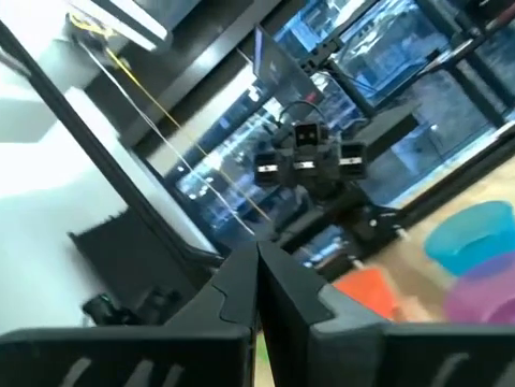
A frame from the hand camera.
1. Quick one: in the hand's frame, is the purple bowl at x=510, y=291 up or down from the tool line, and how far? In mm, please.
Move the gripper 163mm down.
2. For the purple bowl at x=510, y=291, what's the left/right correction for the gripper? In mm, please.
Roughly 283mm to the right.
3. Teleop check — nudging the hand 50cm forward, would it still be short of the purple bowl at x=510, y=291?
no
